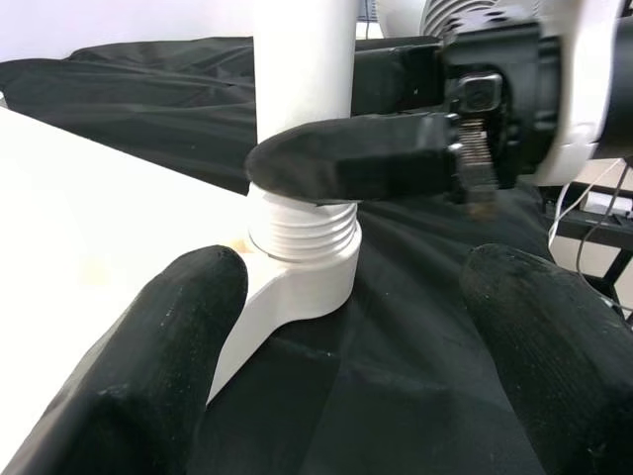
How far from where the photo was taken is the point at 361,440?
0.519 ft

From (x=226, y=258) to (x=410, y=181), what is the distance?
5.6cm

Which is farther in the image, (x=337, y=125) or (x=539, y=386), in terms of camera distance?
(x=337, y=125)

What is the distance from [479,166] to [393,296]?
12.2 cm

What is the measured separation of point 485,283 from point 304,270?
0.108 metres

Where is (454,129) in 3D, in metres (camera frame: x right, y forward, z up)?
(0.037, 0.112, 0.030)

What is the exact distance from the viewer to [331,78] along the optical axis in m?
0.137

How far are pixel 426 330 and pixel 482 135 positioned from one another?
4.56 inches

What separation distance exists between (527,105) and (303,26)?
0.240 feet

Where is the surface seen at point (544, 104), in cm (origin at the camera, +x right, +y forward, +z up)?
(6.3, 11.3, 3.8)

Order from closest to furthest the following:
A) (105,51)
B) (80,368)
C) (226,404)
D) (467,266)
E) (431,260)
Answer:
(80,368), (467,266), (226,404), (431,260), (105,51)

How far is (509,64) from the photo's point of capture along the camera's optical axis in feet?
0.369

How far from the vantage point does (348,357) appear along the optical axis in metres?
0.191

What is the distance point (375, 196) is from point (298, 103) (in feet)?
0.152

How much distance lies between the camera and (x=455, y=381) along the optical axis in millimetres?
179

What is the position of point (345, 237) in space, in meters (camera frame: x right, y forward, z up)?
(0.012, 0.189, 0.000)

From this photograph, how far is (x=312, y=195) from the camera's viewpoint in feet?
0.444

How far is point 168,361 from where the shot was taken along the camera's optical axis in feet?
0.200

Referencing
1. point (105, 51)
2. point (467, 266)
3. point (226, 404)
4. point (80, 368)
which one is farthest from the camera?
point (105, 51)

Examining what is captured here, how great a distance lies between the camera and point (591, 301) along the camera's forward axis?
6.7cm

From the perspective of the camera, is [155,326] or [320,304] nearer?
[155,326]

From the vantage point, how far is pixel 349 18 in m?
0.131

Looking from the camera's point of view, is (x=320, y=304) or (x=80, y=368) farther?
(x=320, y=304)
